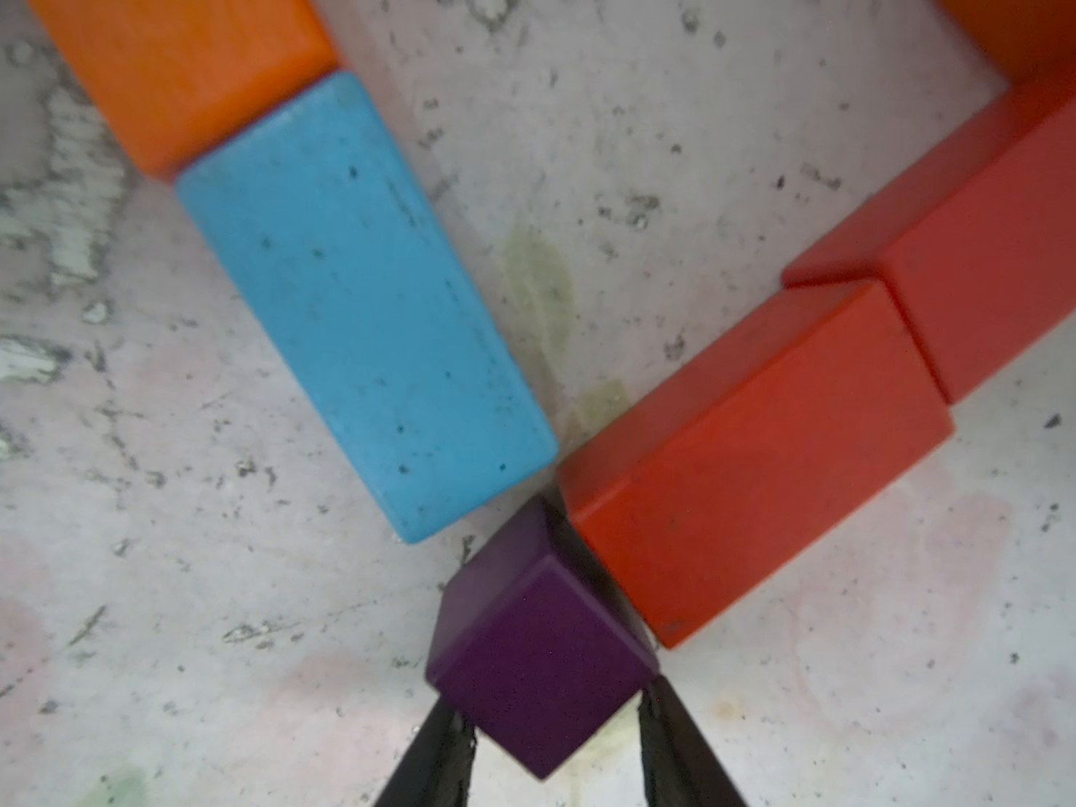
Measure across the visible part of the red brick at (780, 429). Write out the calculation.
Real size: about 5.9 cm
Edge pixels: (604, 564), (908, 332)
Apparent size = sqrt((908 - 604)^2 + (564 - 332)^2) = 382 px
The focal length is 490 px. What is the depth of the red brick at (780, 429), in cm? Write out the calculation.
Distance = focal length * real size / apparent size = 490 * 5.9 / 382 = 7.6 cm
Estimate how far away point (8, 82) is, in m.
0.084
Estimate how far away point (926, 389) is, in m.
0.079
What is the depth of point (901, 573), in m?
0.119
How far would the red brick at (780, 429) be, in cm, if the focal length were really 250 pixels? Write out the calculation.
Distance = focal length * real size / apparent size = 250 * 5.9 / 382 = 3.9 cm
